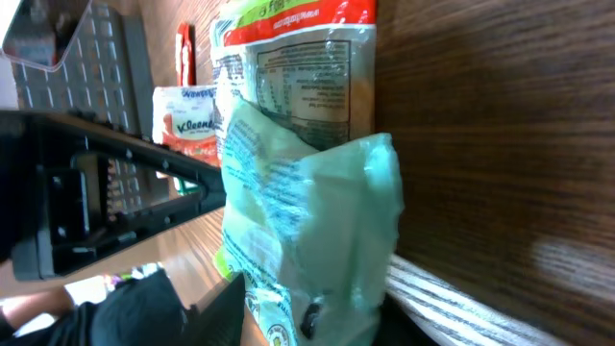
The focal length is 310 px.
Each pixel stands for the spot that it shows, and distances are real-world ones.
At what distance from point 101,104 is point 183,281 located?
32.8cm

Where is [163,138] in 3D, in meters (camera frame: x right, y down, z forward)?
(-0.091, -0.022, 0.201)

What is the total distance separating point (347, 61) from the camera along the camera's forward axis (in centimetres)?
10.2

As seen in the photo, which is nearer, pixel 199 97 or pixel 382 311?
pixel 382 311

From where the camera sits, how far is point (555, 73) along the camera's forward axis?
0.221ft

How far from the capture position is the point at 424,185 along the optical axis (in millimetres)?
100

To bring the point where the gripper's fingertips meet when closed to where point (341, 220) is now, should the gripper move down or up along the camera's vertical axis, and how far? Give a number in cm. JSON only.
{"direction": "up", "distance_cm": 2.2}

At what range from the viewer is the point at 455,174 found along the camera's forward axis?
0.298 feet

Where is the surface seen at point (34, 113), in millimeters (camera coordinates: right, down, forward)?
(-98, -21, 112)

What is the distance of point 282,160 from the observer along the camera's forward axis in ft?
0.322

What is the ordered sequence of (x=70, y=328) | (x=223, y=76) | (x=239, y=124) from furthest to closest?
(x=70, y=328), (x=223, y=76), (x=239, y=124)

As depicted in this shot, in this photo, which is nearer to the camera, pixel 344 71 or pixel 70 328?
pixel 344 71

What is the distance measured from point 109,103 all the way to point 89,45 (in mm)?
88

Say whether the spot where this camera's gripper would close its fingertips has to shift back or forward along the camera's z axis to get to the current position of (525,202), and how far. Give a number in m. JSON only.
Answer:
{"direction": "back", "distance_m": 0.018}

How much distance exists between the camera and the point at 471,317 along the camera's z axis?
9.4 centimetres

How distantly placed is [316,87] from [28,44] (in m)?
0.116

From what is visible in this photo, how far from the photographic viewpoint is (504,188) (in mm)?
80

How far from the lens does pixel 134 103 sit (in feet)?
1.654

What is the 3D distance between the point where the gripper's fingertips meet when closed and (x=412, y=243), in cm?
4.1

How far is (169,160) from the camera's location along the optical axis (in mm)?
139

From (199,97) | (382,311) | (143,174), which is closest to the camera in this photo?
(382,311)

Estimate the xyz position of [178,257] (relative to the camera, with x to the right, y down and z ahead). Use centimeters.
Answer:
(-22.8, 15.4, 56.1)

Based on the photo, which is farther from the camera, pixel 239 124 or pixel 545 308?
pixel 239 124

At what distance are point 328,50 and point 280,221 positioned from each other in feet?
0.194

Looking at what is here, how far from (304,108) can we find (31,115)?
0.099 metres

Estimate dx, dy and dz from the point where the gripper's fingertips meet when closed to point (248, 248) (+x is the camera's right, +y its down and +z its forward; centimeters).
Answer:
(-2.0, -0.8, 1.6)

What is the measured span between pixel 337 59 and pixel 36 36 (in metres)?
0.122
